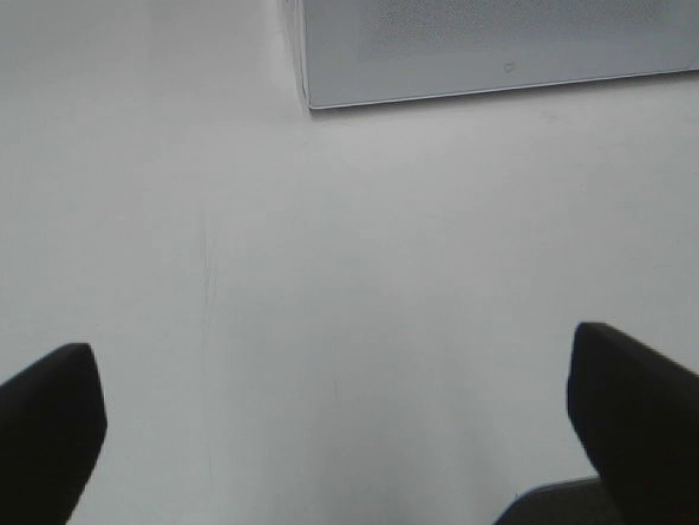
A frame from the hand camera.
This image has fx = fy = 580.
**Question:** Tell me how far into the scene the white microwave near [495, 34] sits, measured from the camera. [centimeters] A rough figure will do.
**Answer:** 48

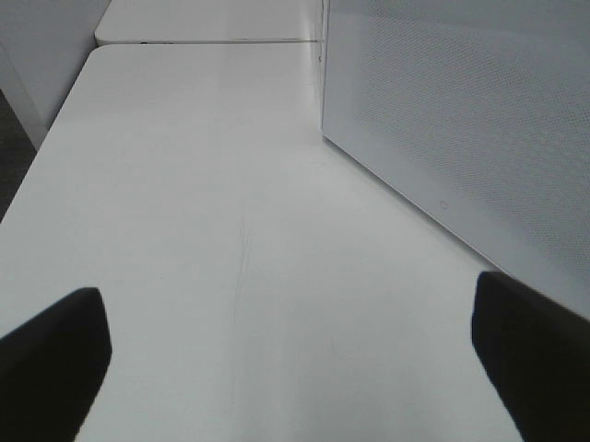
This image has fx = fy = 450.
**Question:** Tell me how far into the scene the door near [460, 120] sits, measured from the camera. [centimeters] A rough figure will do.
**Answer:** 38

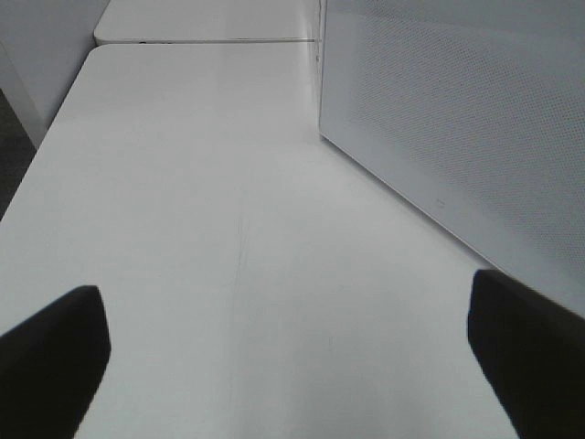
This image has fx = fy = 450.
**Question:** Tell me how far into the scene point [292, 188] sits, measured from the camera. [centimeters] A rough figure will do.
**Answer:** 51

